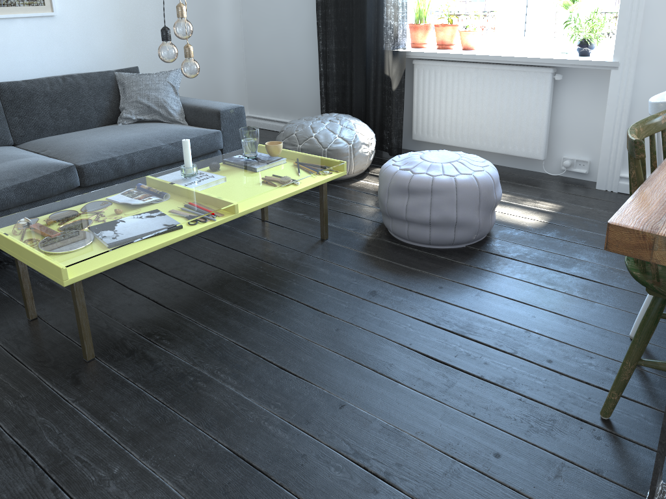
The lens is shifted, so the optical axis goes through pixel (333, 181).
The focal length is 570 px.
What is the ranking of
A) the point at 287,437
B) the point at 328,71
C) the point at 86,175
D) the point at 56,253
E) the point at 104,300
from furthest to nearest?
the point at 56,253 > the point at 328,71 > the point at 86,175 > the point at 104,300 > the point at 287,437

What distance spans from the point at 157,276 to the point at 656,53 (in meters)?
2.85

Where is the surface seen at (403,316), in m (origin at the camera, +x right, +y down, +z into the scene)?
(0.27, 0.51, 2.17)

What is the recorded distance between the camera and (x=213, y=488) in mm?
1427

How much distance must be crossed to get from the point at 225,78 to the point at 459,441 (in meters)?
4.09

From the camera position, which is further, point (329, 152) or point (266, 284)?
point (329, 152)

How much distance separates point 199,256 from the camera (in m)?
2.71

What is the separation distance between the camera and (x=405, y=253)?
8.84 ft

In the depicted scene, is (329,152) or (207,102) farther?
(207,102)

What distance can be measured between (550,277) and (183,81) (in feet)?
11.1

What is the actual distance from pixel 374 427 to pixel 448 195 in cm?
125

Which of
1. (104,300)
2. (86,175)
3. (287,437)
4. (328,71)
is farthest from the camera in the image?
(328,71)

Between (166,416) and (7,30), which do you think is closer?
(166,416)

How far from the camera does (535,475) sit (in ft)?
4.74

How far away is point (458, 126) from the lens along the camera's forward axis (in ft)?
13.2

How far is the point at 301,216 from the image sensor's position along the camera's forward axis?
318 cm

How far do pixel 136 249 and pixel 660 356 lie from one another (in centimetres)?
179

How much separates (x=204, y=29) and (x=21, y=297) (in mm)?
3017

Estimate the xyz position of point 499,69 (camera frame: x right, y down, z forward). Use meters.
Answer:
(1.09, -0.73, 3.73)

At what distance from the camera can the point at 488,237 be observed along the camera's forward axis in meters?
2.84

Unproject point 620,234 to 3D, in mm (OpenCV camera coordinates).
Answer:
(573, 107, 1144)

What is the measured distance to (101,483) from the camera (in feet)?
4.75

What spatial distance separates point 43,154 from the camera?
3.19 meters
